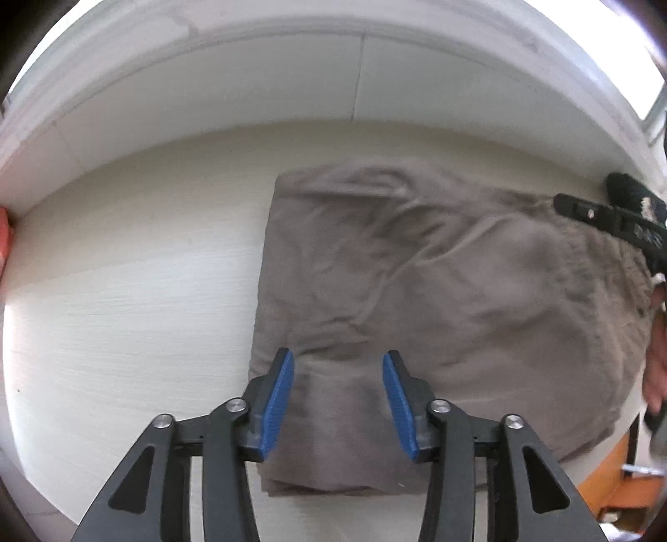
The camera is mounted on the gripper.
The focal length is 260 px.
[request] Tell me the distance from the camera to the pale wood-grain table at (x=125, y=292). I need it in millimeters.
[reply] About 211 mm.
[request] Which one is more distant from the lens: point (x=223, y=210) or point (x=164, y=302)?
[reply] Point (x=223, y=210).
[request] From the camera, how far is point (x=156, y=406)? I need it in millimeters.
[reply] About 174 mm.
[request] From this vantage point, how far off is point (x=474, y=343)? I need it in millimeters.
[reply] About 164 mm.
[request] What's the difference between how far point (x=308, y=160) is and how far point (x=125, y=329) is from the camera? I need it in millimeters.
[reply] About 95 mm.
